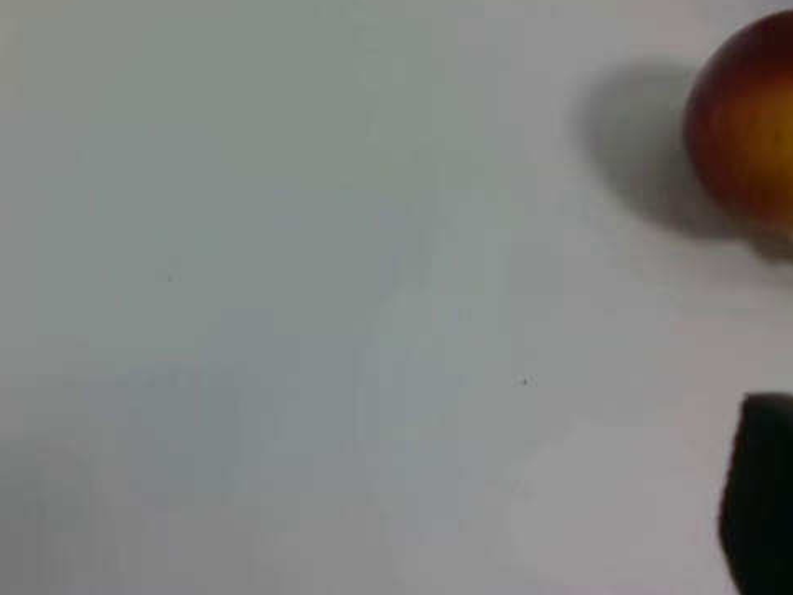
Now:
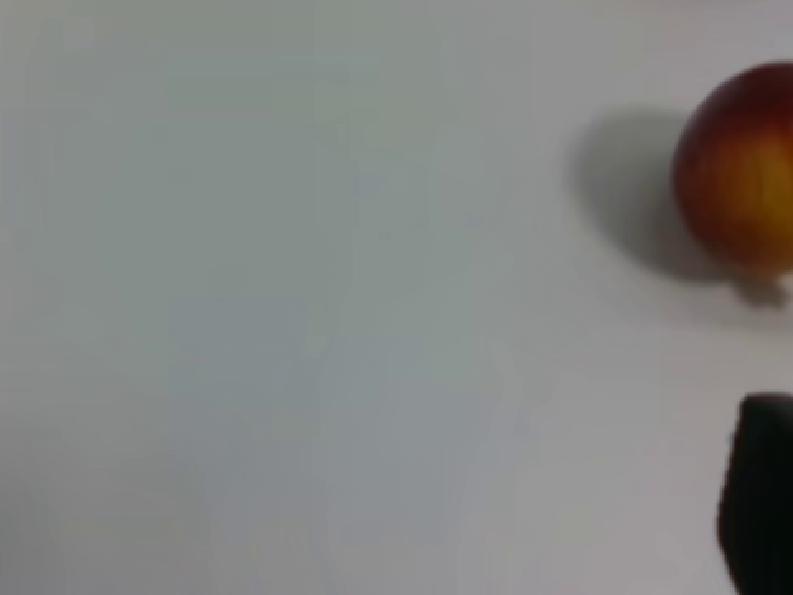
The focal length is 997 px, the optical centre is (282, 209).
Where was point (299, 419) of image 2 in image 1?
[302, 385]
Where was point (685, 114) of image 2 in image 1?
[696, 67]
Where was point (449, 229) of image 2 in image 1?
[455, 191]
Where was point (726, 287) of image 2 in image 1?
[741, 244]
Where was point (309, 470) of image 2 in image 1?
[313, 436]
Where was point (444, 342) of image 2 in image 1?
[451, 304]
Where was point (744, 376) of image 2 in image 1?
[761, 335]
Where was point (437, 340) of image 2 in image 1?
[444, 303]
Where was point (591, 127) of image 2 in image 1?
[600, 84]
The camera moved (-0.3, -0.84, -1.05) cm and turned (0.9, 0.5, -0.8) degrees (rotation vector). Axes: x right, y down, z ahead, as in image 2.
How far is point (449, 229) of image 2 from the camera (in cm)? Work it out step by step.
Match in image 1: (455, 191)
Lens distortion: small
With the camera's turn undone = (455, 191) rotated by (-0.9, -0.5, 0.8) degrees = (446, 209)
Shift in y = 209 - 229 = -20 px
Pixels from centre = 209 - 209 = 0 px
Depth = (focal length × move down - pixels from centre × move ahead) / shift = (997 × (-0.84) - 0 × (-1.05)) / (-20) = (-837.48 - 0) / (-20) = -837.48 / (-20) = 41.9 cm
